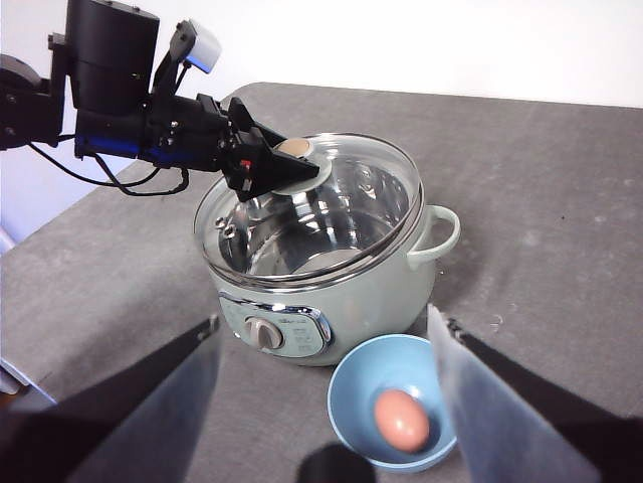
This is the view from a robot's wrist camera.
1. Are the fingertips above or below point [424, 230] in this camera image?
In the camera image, the fingertips are below point [424, 230].
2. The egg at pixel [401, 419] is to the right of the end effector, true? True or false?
true
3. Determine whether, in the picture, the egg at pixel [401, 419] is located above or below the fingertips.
The egg at pixel [401, 419] appears below the fingertips in the picture.
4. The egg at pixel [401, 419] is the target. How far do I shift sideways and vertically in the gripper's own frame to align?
Move 0.062 meters to the right and 0.210 meters down.
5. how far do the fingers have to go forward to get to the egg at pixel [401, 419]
Looks like 0.191 meters.
